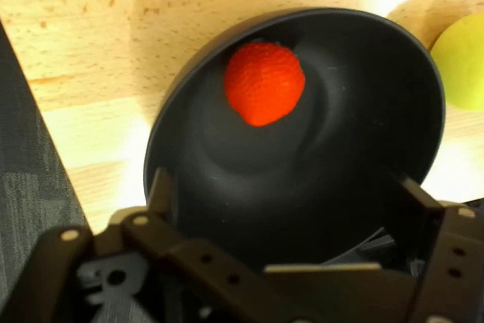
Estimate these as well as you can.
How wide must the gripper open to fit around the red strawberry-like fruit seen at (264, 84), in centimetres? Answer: 4.3
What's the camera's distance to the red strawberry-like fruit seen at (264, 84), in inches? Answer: 7.7
